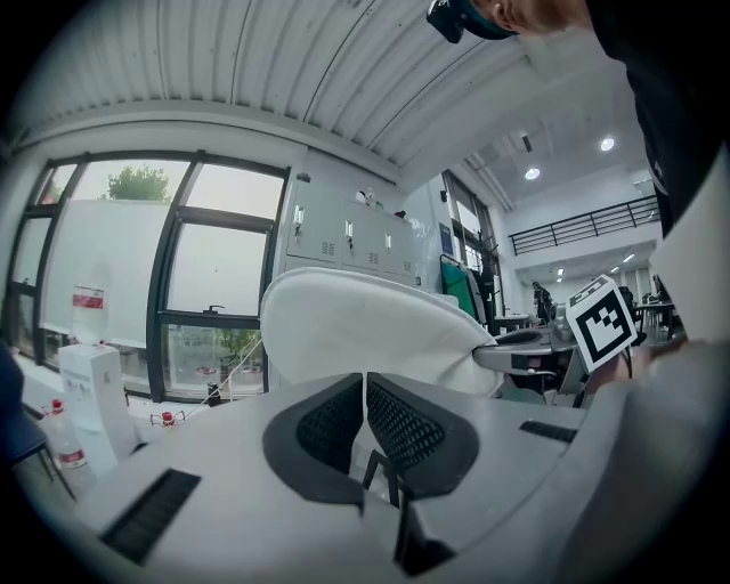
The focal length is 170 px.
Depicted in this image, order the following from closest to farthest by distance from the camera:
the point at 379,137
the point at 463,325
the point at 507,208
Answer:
1. the point at 463,325
2. the point at 379,137
3. the point at 507,208

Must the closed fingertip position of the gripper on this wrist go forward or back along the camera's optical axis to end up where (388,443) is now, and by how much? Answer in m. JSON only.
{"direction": "back", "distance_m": 0.037}

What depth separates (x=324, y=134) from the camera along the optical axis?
1.426 m

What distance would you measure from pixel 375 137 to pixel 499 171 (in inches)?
246.31

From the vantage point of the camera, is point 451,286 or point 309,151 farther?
point 451,286

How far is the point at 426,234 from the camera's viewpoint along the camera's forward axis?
5.087 feet

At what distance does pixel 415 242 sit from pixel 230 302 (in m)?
1.617

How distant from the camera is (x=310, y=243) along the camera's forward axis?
86.3 cm

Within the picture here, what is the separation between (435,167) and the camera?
5.517 feet

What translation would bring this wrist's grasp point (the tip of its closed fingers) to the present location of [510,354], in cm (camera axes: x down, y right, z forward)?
(2.0, 15.6, 4.6)

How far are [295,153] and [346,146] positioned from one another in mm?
556

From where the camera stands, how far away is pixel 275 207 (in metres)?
1.526

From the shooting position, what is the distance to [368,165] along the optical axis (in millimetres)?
1774

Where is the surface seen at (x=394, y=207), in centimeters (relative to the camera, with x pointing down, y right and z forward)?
(-102.0, 35.0, 200.1)

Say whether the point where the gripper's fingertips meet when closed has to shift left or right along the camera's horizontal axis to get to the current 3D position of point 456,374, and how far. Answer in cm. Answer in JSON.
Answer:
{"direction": "right", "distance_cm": 11.3}

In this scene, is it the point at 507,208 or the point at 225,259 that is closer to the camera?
the point at 225,259

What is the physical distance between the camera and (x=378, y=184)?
75.41 inches

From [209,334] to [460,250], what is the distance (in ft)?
14.436

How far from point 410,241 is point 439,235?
57.97 inches

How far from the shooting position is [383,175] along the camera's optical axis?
193.1 cm

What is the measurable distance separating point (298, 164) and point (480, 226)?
5.636 metres

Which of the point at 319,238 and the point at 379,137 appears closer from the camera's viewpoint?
the point at 319,238

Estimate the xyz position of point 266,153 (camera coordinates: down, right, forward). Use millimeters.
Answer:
(-1378, -1004, 1335)

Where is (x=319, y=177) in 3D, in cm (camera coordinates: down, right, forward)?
(-111.1, -45.2, 150.6)

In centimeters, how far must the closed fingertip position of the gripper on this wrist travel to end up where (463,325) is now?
14.2

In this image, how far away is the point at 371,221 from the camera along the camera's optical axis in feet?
3.654

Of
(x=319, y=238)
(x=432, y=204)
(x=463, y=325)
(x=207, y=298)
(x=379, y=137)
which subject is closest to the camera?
(x=463, y=325)
